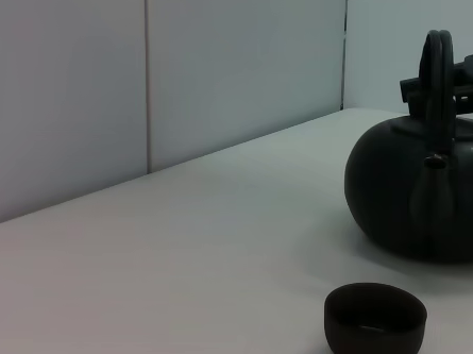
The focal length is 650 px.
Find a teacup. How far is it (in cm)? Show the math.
Position in the image: (375, 322)
Edges: (324, 320), (425, 320)
Size in the image = 425 - 324 = 101 px
Physical size ≈ 5.0 cm
Distance = focal length · physical size / size in the image = 650 · 5.0 / 101 = 32.2 cm
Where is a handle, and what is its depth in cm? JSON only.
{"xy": [437, 67], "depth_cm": 42.3}
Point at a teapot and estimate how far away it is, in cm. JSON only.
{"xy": [441, 189], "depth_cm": 38.9}
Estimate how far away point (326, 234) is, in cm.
48.8
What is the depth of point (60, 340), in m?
0.344
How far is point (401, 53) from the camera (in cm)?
90.6
